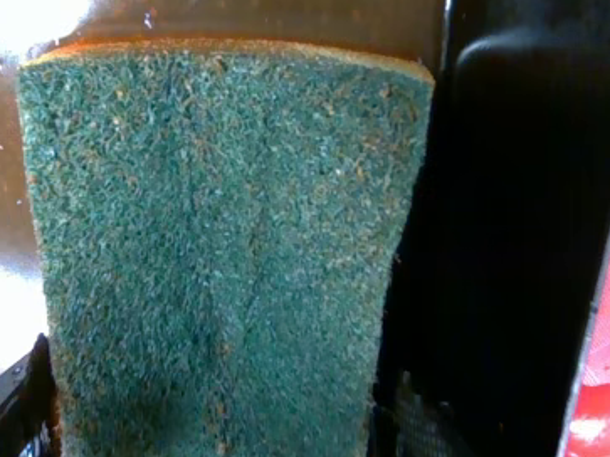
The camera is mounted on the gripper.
Please give the horizontal and the vertical move that line up the jaws with the green sponge at (222, 212). In m, please. Format: JSON Count left and up as positive.
Answer: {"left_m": 0.00, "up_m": 0.03}
What's the distance to the green sponge at (222, 212) from the camera position in m? Format: JSON
Answer: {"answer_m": 0.08}
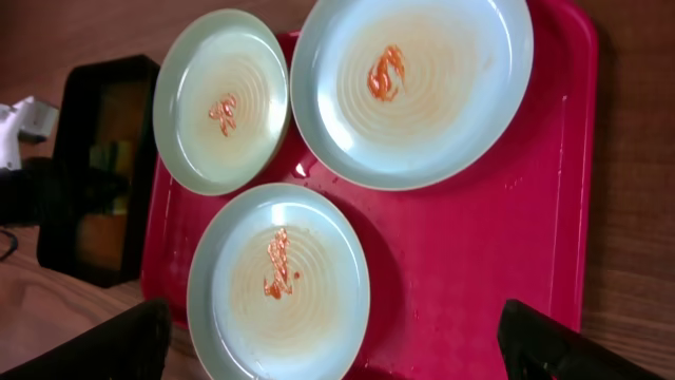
What's the distance to the red tray at (496, 243) from the camera position in m? Format: JSON
Answer: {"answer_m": 0.24}
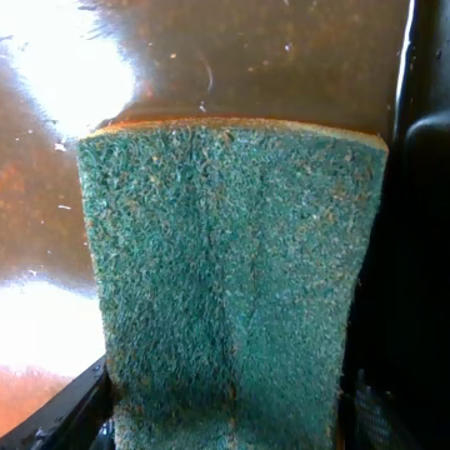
What's the distance to the green scouring sponge at (230, 275) from the camera position in m? Format: JSON
Answer: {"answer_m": 0.08}
